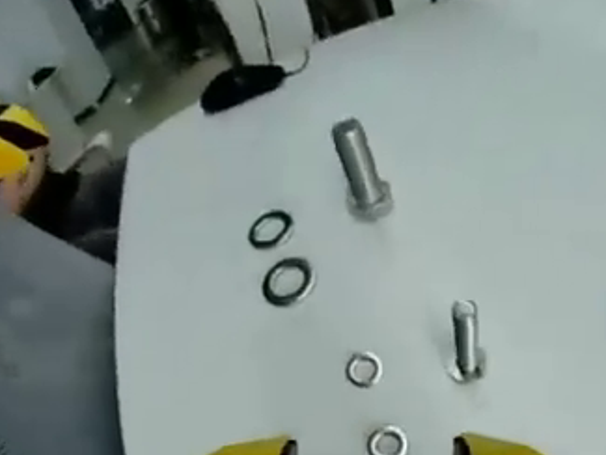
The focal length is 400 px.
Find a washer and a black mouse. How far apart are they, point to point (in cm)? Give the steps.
Washer: pixel (295, 265), depth ≈ 25.1 cm
Black mouse: pixel (247, 81), depth ≈ 42.1 cm
Difference in the image plane ≈ 23.9 cm
Depth difference = 42.1 - 25.1 = 17.0 cm
Total distance = √(difference in the image plane² + depth difference²) = √(23.9² + 17.0²) = 29.3 cm
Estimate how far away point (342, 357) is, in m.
0.21
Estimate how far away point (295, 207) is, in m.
0.29
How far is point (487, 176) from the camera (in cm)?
25.9
